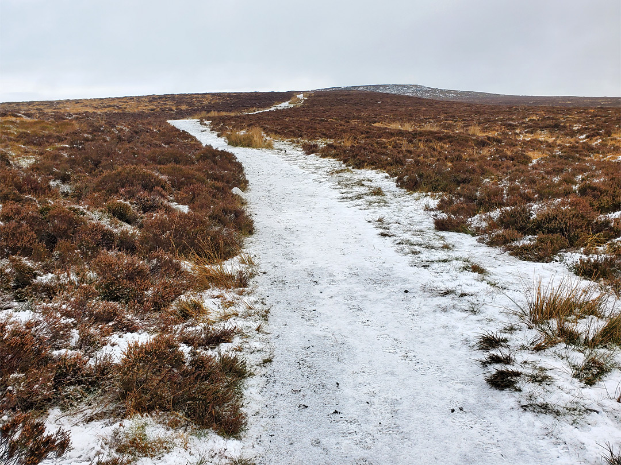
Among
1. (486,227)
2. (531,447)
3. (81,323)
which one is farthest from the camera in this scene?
(486,227)

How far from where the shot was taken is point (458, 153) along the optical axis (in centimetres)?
1301

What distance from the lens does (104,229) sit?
16.5ft

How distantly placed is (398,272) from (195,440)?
3.51m

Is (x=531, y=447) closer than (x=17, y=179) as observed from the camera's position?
Yes

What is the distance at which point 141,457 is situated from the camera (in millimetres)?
2016

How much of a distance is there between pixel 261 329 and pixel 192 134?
67.9 feet

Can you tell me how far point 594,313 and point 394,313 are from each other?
6.74ft

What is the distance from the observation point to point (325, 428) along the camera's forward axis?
2430mm

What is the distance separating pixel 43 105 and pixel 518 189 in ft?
202

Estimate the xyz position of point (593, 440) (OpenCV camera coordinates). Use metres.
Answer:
(1.93, 1.42, 2.04)

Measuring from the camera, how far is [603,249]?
182 inches

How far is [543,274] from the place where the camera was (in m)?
4.29

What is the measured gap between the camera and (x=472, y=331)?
3.31m

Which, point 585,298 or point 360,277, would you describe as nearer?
point 585,298

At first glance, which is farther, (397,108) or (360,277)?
(397,108)

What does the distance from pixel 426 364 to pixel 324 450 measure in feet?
4.28

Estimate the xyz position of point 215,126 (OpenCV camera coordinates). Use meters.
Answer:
(-7.61, -8.54, 24.08)

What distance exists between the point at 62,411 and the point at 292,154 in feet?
47.7

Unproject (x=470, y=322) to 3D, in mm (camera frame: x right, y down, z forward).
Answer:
(1853, 1048, 3463)

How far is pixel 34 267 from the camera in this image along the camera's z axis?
367cm

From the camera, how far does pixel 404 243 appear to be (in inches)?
230

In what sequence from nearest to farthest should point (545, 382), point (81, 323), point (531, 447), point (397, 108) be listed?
1. point (531, 447)
2. point (545, 382)
3. point (81, 323)
4. point (397, 108)
